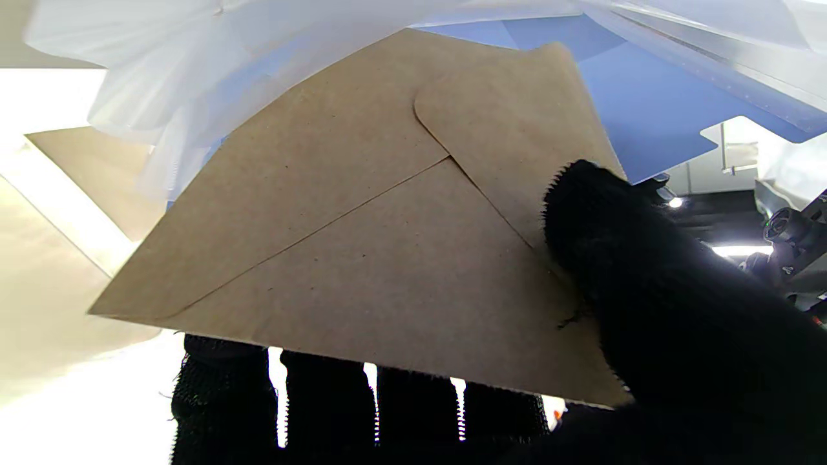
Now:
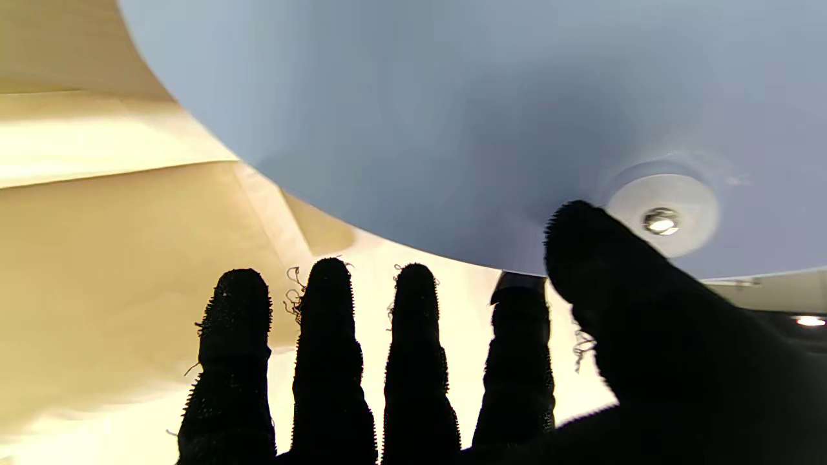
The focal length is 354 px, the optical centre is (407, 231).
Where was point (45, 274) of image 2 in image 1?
out of view
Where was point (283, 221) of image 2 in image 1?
[79, 207]
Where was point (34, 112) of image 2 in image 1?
out of view
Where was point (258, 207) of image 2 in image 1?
[36, 195]
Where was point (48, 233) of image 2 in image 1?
out of view
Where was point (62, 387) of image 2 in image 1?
out of view
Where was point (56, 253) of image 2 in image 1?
out of view
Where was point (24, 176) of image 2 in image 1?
out of view
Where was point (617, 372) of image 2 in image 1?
on the gripper
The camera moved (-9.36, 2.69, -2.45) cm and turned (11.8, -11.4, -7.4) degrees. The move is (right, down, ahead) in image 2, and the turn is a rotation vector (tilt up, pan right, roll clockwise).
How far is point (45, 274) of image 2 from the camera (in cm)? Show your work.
Match in image 1: out of view, so can't triangulate
Estimated depth ≈ 29.4 cm
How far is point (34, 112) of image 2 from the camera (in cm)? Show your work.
Match in image 1: out of view, so can't triangulate
Estimated depth ≈ 28.3 cm
